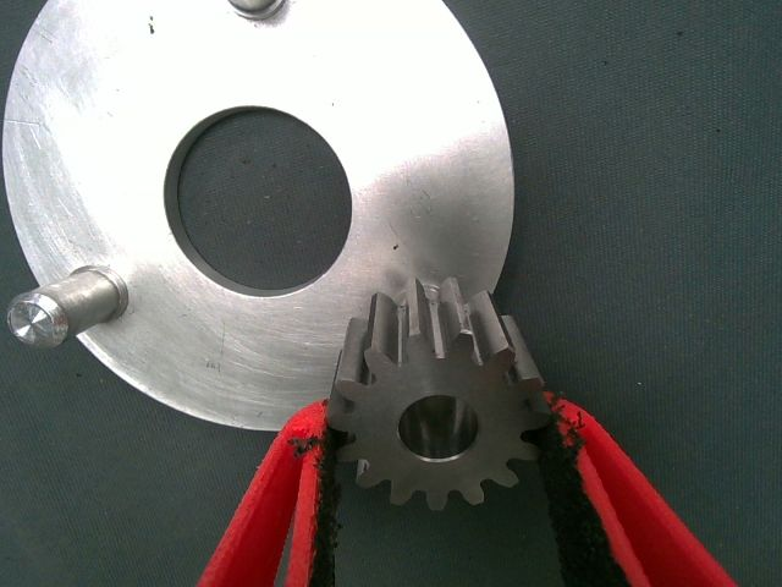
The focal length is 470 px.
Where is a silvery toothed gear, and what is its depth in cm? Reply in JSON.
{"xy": [438, 391], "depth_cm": 8.3}
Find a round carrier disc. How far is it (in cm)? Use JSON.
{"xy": [120, 82], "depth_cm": 11.8}
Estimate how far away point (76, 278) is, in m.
0.122
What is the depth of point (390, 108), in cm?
12.0
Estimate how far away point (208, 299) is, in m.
0.136
